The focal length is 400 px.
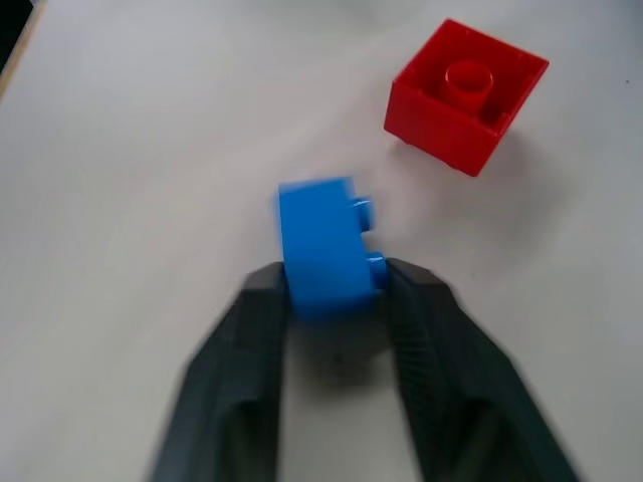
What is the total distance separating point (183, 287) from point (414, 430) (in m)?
0.072

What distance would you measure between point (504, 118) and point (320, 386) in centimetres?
8.6

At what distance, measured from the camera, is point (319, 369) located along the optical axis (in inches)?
3.89

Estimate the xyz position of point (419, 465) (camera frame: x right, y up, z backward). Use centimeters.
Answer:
(1.9, -4.1, -7.1)

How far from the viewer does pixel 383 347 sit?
10.1 centimetres

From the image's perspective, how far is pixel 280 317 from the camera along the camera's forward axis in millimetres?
73

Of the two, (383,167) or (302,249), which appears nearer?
(302,249)

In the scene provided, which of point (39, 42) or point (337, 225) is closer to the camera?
point (337, 225)

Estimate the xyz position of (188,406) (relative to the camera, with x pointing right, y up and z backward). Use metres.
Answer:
(-0.020, -0.026, -0.062)

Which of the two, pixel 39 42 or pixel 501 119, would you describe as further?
pixel 39 42

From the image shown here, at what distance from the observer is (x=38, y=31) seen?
16.2 cm

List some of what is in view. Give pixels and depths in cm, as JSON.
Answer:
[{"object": "blue block", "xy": [324, 247], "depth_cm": 9.4}]

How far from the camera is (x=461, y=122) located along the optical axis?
0.347 ft

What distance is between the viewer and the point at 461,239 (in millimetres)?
115

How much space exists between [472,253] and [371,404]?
0.051m

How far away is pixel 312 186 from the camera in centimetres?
10.3

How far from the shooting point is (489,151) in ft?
0.353

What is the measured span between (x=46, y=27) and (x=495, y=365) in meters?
0.202
